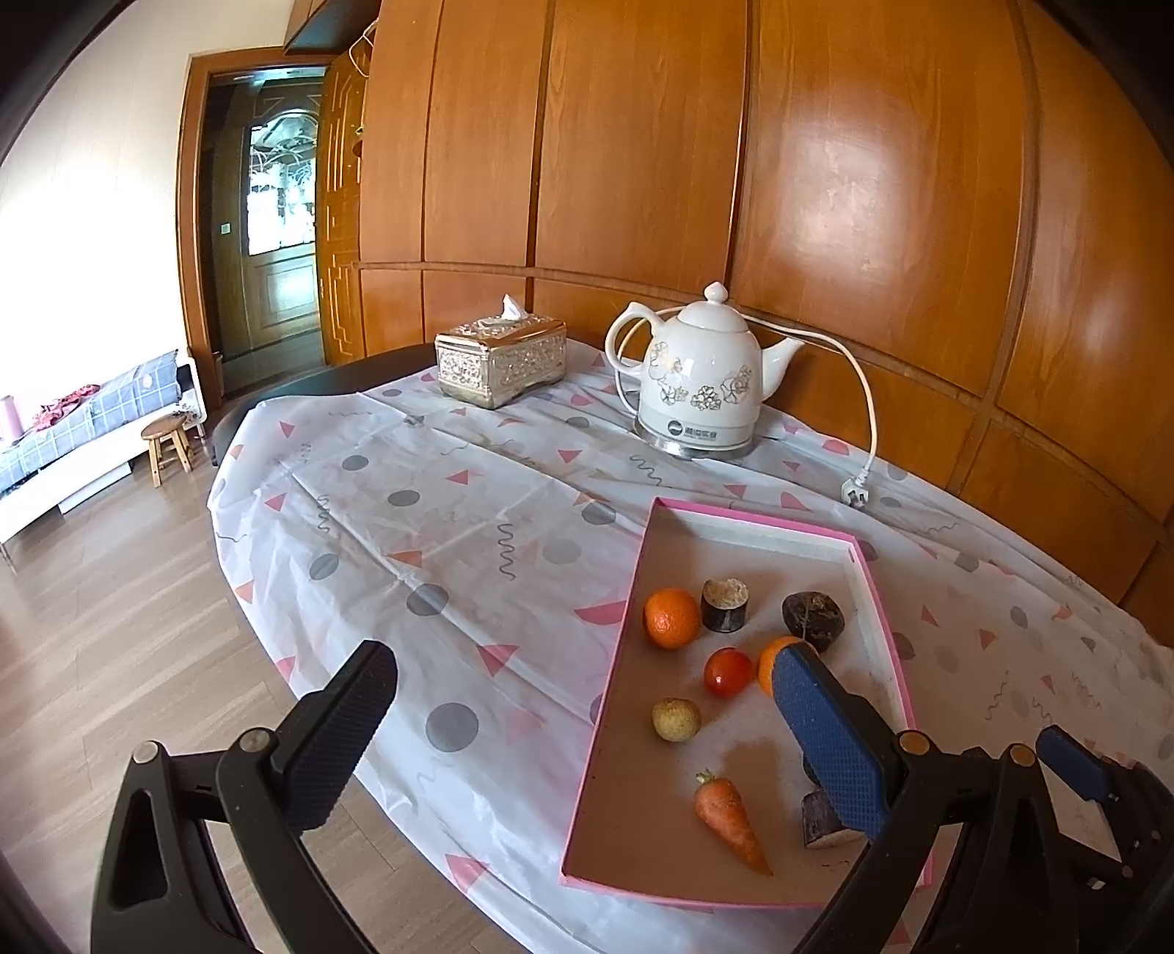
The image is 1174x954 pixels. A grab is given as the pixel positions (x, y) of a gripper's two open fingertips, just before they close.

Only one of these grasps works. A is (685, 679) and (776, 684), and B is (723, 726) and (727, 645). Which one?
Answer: B

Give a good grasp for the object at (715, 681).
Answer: [[723, 644], [742, 724]]

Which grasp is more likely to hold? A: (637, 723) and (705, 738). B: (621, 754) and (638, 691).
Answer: A

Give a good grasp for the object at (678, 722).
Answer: [[669, 772], [679, 690]]

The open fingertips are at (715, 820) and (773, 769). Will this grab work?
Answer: No

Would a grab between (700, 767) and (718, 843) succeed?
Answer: No

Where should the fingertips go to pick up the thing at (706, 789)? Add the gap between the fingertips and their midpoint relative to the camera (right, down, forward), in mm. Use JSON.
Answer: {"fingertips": [[701, 851], [756, 800]], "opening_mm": 41, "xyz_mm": [72, 155, 174]}

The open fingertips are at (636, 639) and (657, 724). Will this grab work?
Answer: No

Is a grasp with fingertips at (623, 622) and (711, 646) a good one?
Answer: Yes

